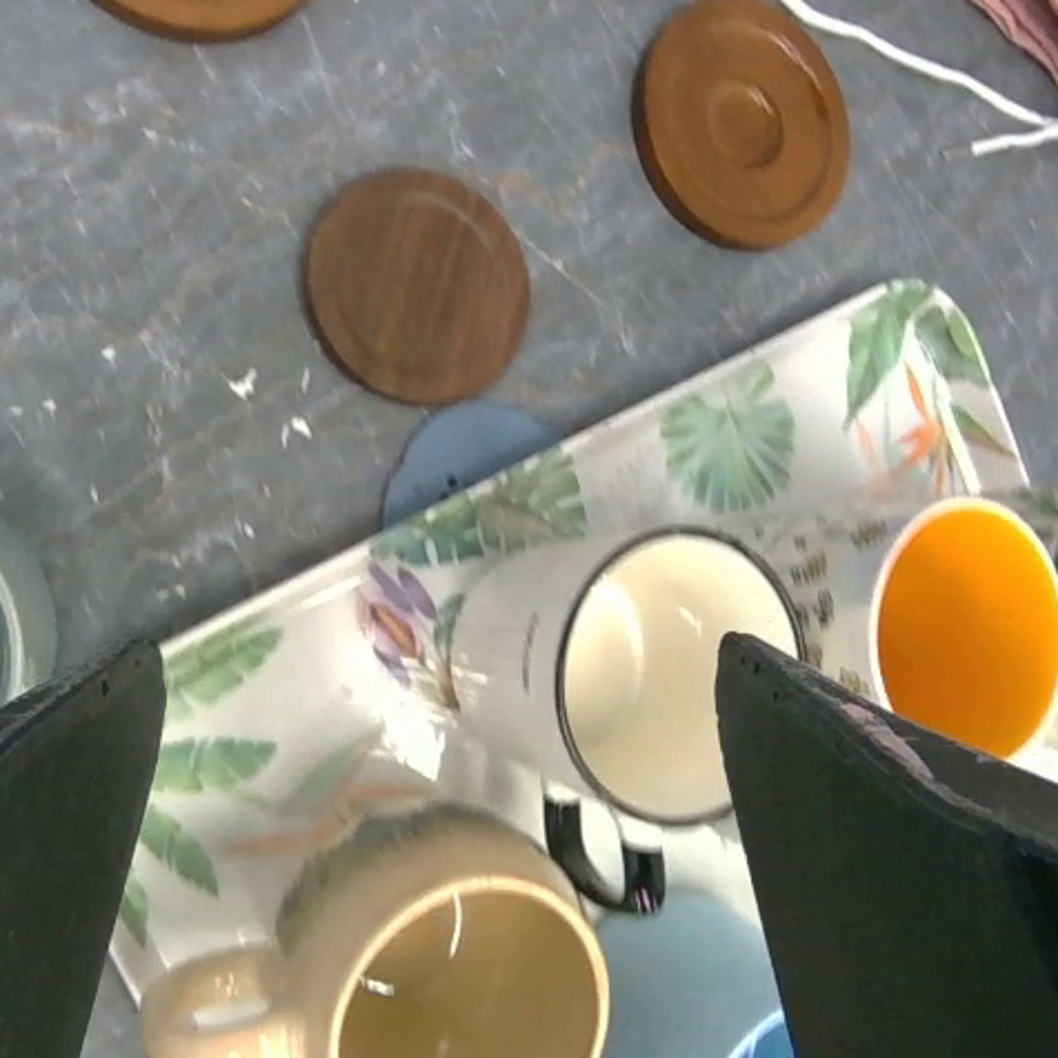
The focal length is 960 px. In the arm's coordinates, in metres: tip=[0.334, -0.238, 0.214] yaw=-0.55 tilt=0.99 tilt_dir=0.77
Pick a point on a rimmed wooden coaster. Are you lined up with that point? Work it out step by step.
Rimmed wooden coaster: at (741, 121)
Where the gripper would land if lowered vertically: (242, 626)
Offset right in the picture: about 0.216 m
Offset up in the picture: about 0.217 m
Picture right, in the arm's axes = (cos(yaw), sin(yaw)) = (cos(-0.55), sin(-0.55)) = (0.853, -0.523)
Picture up, in the arm's axes = (-sin(yaw), cos(yaw)) = (0.523, 0.853)
Move = offset right * picture right + offset up * picture up = 0.216 * (0.853, -0.523) + 0.217 * (0.523, 0.853) = (0.298, 0.072) m
Goal = tip + move = (0.334, -0.238) + (0.298, 0.072) = (0.632, -0.166) m
Distance to move = sqrt(0.298^2 + 0.072^2) = 0.307 m
Lined up (within 0.02 m)? 0.307 >= 0.02, so no
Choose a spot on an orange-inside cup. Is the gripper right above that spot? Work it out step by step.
Orange-inside cup: at (970, 601)
Where the gripper would land if lowered vertically: (242, 626)
Offset right in the picture: about 0.235 m
Offset up in the picture: about 0.007 m
Picture right, in the arm's axes = (cos(yaw), sin(yaw)) = (cos(-0.55), sin(-0.55)) = (0.853, -0.523)
Picture up, in the arm's axes = (-sin(yaw), cos(yaw)) = (0.523, 0.853)
Move = offset right * picture right + offset up * picture up = 0.235 * (0.853, -0.523) + 0.007 * (0.523, 0.853) = (0.204, -0.117) m
Goal = tip + move = (0.334, -0.238) + (0.204, -0.117) = (0.538, -0.355) m
Distance to move = sqrt(0.204^2 + (-0.117)^2) = 0.235 m
Lined up (within 0.02 m)? 0.235 >= 0.02, so no
